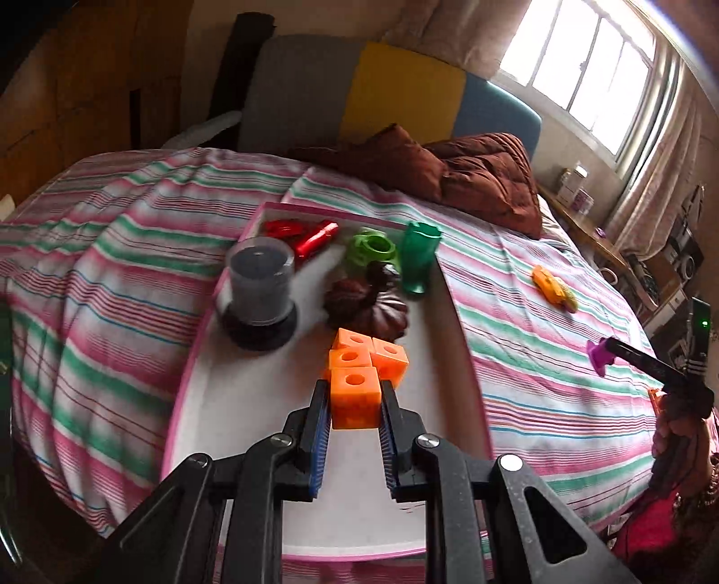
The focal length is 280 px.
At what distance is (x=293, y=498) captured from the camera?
0.06 meters

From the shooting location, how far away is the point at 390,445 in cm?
7.9

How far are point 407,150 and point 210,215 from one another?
1.028ft

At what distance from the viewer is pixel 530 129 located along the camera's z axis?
735mm

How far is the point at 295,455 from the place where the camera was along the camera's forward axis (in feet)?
0.24

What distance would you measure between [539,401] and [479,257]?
0.23 meters

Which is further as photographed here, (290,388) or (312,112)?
(312,112)

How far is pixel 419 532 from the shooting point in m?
0.13

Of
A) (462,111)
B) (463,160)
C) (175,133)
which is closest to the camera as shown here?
(463,160)

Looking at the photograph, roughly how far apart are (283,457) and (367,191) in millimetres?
423

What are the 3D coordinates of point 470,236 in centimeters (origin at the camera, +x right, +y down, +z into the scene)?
(18.9, -12.5, 40.6)

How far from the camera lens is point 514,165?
20.36 inches

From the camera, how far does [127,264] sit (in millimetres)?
214

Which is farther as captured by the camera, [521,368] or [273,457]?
[521,368]

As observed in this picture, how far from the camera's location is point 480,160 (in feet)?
1.74

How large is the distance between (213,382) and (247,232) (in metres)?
0.14

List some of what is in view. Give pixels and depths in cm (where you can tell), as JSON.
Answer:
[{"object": "grey lidded canister", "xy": [261, 281], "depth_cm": 15.4}, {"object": "white tray", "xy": [252, 404], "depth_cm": 16.3}, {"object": "orange cube", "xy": [355, 398], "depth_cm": 10.2}, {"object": "green cup", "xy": [418, 258], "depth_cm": 25.8}, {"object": "green ring", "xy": [373, 247]}]

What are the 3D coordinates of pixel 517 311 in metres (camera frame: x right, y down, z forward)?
(0.212, -0.003, 0.312)
